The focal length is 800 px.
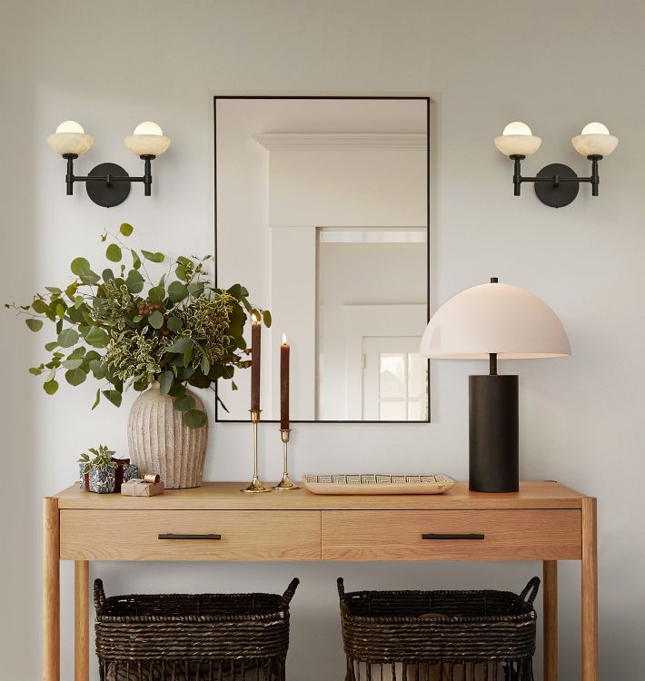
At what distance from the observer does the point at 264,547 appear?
210 cm

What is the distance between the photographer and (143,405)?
2.30 meters

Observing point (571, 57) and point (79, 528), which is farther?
point (571, 57)

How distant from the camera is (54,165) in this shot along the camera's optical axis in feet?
8.32

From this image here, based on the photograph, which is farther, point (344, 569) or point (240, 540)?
point (344, 569)

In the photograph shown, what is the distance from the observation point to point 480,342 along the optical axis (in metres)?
2.14

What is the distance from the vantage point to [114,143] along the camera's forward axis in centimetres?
254

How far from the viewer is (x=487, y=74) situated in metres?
2.56

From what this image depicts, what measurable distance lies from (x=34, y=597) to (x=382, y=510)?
1.18 metres

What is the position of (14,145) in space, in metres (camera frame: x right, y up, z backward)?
(-0.97, 0.62, -2.53)

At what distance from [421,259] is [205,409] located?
828 millimetres

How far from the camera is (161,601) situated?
7.56 feet

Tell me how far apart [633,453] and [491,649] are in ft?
2.79

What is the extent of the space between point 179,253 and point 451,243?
0.86 m

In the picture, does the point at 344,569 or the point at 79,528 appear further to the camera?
the point at 344,569

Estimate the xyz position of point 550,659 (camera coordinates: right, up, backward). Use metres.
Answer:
(0.68, -0.95, -2.38)

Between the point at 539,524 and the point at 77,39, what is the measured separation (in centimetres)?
202

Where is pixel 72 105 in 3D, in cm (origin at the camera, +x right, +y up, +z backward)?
(-79, 74, -254)

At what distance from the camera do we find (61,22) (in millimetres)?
2551

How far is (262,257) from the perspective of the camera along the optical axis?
252 centimetres

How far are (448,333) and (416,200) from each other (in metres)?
0.55
